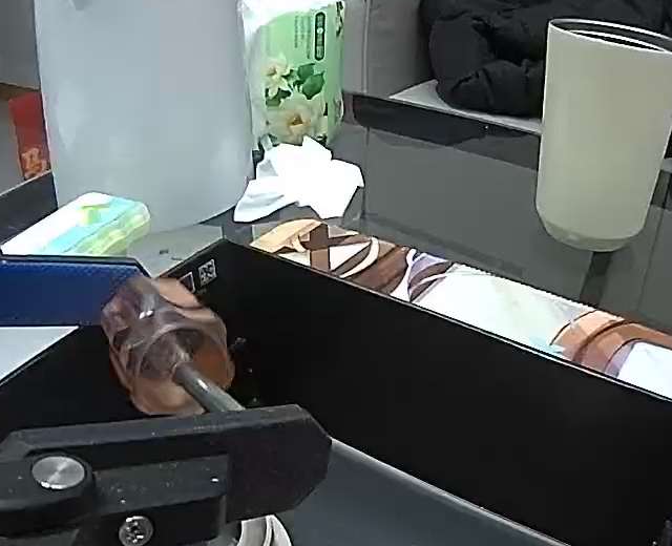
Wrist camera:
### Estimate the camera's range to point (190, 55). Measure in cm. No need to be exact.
37 cm

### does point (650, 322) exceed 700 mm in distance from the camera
no

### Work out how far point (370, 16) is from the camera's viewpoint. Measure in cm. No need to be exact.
89 cm

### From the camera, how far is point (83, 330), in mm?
182 mm

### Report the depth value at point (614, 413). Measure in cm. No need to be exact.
16 cm

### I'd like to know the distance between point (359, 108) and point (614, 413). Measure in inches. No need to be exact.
20 in

